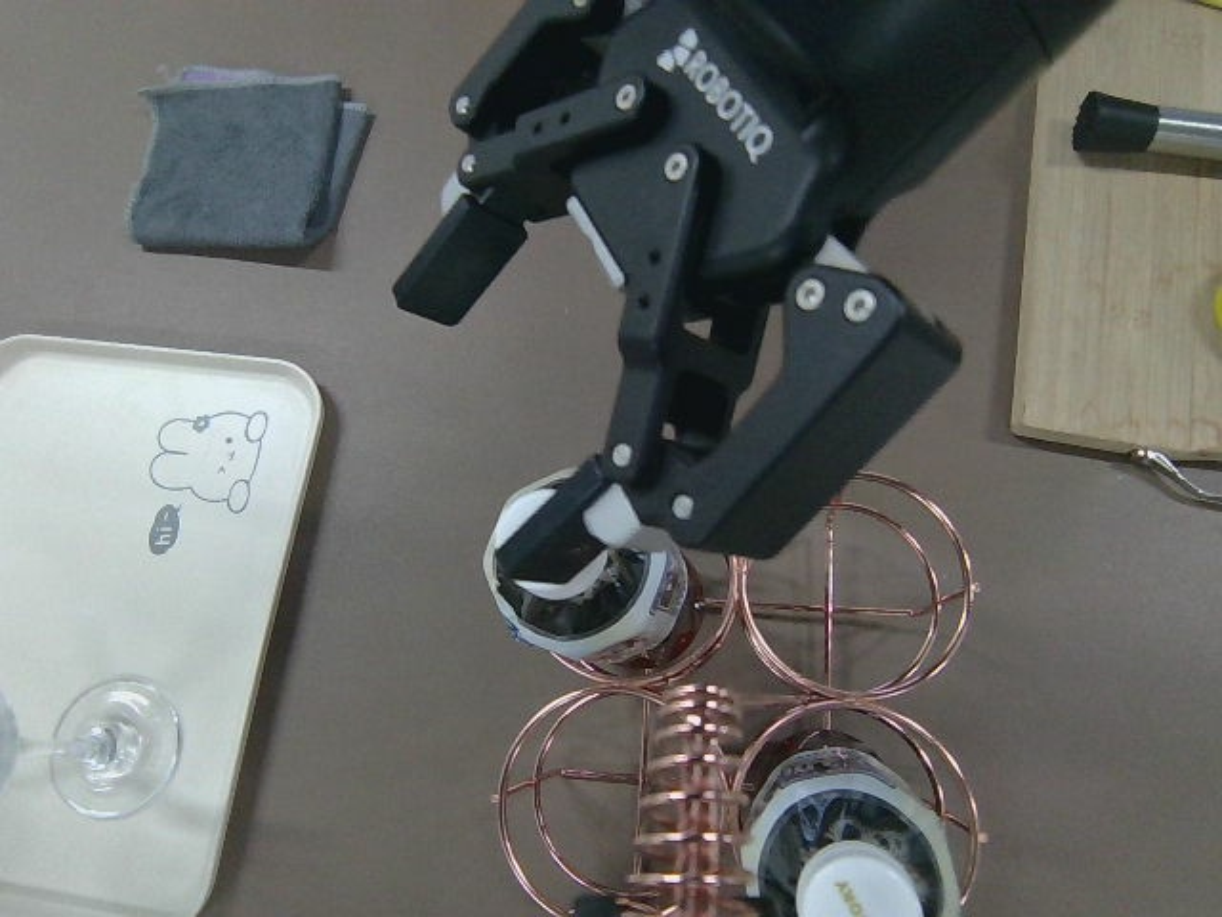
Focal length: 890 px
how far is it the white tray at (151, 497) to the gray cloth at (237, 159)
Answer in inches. 8.5 in.
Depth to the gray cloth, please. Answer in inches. 21.8 in.
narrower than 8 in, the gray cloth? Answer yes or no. Yes.
